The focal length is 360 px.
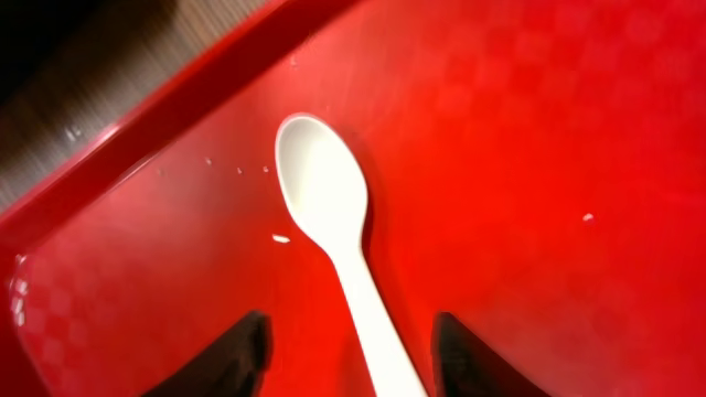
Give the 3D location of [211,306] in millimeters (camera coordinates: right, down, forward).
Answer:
(-61, 48, 158)

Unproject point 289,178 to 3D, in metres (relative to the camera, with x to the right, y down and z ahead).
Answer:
(-0.024, -0.008, 0.143)

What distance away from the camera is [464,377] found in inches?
2.77

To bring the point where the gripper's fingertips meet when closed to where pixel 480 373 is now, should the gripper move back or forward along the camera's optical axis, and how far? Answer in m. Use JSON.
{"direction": "back", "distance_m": 0.033}

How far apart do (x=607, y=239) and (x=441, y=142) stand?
0.072 metres

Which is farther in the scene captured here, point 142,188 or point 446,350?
point 142,188

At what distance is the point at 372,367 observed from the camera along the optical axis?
14.6 cm

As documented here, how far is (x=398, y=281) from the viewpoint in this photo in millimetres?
146

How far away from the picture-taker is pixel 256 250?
0.154 meters

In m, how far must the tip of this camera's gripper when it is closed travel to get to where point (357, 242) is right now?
0.050

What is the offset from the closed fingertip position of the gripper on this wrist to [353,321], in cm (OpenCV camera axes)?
(0.2, 1.6, 5.3)

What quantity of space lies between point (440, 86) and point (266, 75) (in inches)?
2.86

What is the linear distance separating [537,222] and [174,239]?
15.3cm

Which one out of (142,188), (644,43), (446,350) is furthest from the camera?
(142,188)

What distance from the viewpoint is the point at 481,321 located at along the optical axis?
142mm

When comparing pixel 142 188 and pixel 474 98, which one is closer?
pixel 474 98

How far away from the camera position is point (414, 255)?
14.5cm

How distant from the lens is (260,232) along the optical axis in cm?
15.4

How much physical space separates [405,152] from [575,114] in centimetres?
6.6

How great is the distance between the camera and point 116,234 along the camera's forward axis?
0.164m

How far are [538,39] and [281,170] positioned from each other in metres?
0.112

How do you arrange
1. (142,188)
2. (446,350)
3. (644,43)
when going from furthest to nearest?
1. (142,188)
2. (644,43)
3. (446,350)

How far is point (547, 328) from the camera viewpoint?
13.9 centimetres

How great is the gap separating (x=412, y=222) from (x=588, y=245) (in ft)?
0.221

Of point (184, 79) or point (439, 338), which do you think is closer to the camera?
point (439, 338)

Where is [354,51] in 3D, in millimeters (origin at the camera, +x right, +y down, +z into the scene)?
(2, -60, 146)

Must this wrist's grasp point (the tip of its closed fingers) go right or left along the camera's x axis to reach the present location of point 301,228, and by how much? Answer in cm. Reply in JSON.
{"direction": "left", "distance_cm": 2.0}
